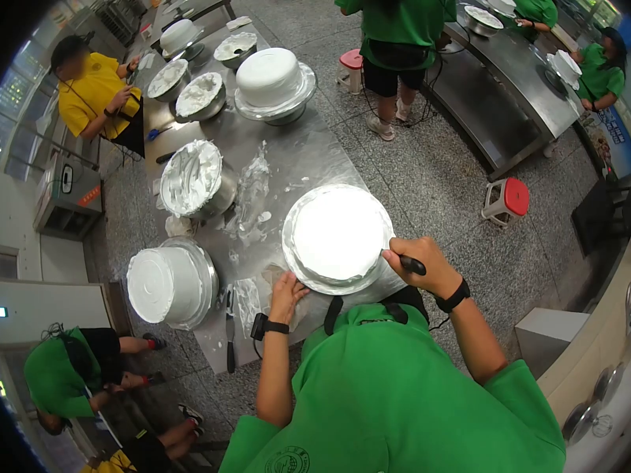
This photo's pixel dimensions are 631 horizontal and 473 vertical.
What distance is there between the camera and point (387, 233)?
23.72 inches

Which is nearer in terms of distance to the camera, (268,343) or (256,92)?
(268,343)

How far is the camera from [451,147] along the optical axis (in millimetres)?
1426

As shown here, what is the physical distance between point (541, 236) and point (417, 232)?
1.070m

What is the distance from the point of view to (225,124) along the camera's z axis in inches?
34.07

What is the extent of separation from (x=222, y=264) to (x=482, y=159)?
170.1 centimetres

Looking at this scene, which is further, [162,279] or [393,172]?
[393,172]

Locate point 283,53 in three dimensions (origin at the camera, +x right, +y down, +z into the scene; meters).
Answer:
(-0.112, -0.561, 0.582)

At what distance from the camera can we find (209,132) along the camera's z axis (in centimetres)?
88.1

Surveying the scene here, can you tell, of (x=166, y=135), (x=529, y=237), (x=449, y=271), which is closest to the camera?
(x=449, y=271)

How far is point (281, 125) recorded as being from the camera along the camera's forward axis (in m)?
0.803

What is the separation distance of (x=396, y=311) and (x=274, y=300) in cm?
30.2

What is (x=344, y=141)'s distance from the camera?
1545mm

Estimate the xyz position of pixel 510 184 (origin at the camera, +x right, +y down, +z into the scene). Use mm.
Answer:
(1182, -332, 1105)

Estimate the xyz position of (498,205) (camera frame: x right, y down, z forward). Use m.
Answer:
(1.143, -0.206, 1.193)

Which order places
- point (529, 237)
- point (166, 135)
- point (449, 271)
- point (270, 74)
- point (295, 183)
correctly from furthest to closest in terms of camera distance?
point (529, 237) > point (166, 135) > point (295, 183) > point (270, 74) > point (449, 271)

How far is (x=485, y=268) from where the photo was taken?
1.304 metres

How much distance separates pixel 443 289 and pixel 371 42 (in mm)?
1008

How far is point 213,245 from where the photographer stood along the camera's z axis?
77.4 centimetres

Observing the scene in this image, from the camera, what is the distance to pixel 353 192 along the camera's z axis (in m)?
0.610

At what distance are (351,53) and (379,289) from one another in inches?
66.07

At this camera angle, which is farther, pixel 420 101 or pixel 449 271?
pixel 420 101

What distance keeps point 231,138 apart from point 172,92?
48.1 cm
